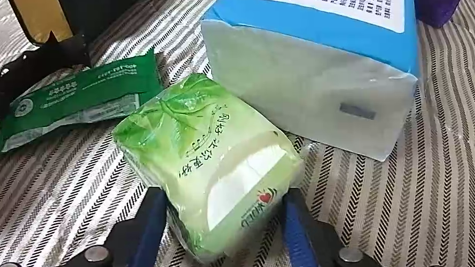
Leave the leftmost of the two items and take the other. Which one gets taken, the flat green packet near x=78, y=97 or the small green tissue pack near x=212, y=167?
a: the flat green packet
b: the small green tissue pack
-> b
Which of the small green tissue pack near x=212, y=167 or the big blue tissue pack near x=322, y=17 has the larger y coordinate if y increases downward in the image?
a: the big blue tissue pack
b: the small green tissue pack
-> b
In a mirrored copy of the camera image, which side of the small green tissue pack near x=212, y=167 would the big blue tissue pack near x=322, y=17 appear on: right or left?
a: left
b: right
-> a
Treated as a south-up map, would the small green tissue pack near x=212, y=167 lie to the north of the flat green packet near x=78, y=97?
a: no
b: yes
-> b
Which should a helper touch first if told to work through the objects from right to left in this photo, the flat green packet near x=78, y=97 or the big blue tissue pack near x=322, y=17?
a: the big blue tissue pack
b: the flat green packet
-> a
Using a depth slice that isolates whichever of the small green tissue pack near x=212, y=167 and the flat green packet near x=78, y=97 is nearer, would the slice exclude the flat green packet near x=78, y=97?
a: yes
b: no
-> a
